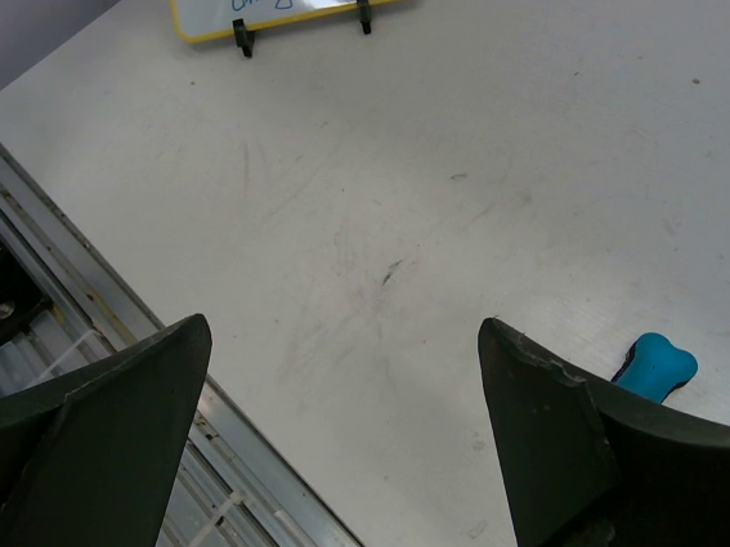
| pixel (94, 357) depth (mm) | 450 |
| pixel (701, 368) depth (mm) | 342 |
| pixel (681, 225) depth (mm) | 392 |
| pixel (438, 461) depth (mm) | 350 |
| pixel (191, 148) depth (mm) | 546 |
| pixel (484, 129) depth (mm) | 475 |
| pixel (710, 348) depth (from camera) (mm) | 347 |
